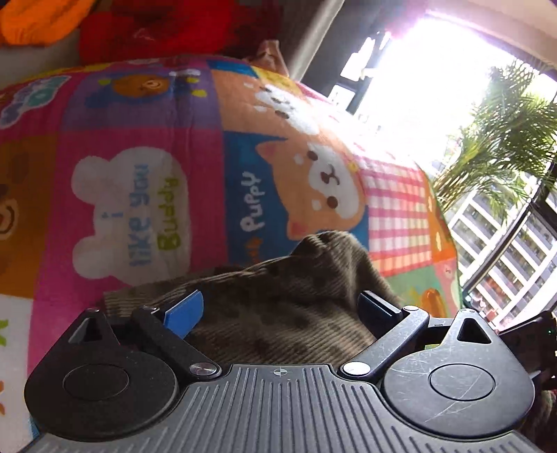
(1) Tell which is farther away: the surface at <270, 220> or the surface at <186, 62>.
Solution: The surface at <186, 62>
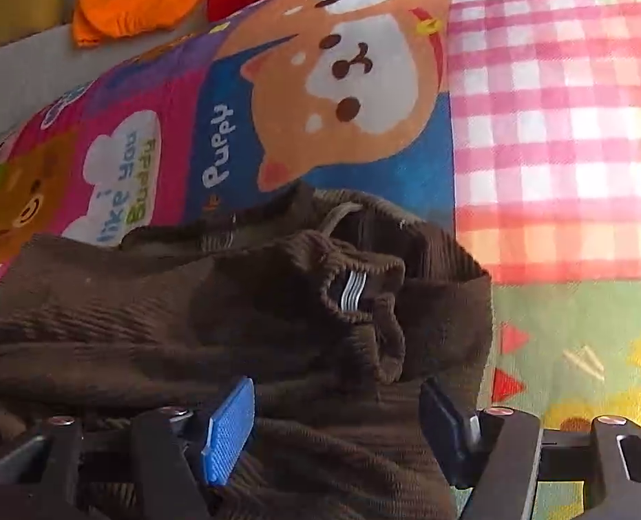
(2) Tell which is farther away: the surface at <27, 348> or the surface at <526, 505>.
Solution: The surface at <27, 348>
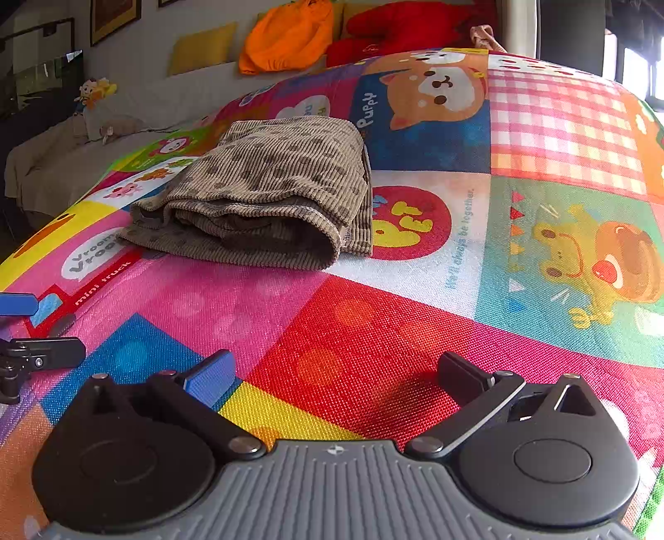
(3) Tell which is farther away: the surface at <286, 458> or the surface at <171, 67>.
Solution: The surface at <171, 67>
